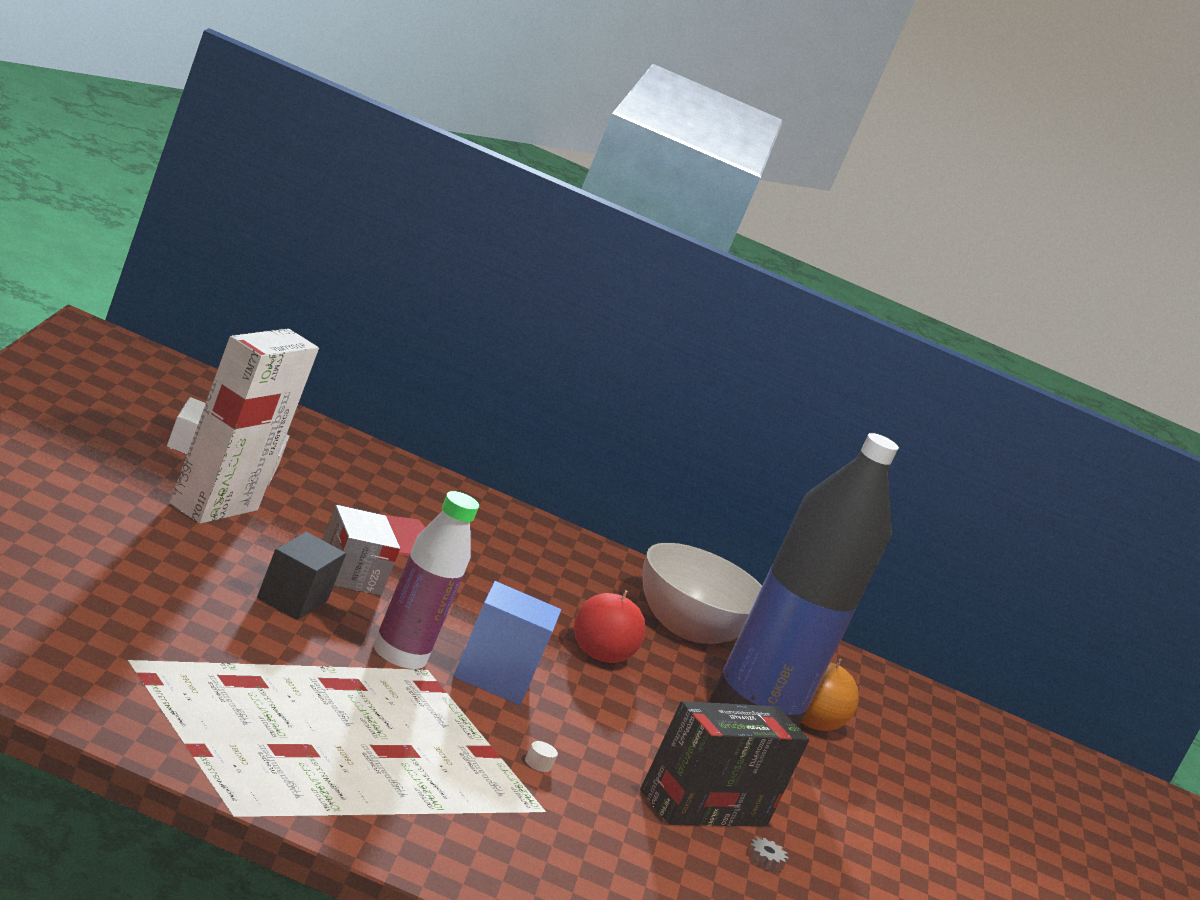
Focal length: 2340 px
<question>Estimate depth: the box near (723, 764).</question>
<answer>1.99 metres</answer>
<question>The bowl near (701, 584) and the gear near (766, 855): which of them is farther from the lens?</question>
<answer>the bowl</answer>
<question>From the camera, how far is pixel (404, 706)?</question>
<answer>2.00 metres</answer>
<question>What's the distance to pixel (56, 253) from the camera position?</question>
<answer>4.48 metres</answer>
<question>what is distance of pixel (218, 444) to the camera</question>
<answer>2.14 metres</answer>
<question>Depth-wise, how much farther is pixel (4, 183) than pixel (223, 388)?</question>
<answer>2.59 metres</answer>
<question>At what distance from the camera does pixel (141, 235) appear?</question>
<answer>2.73 metres</answer>
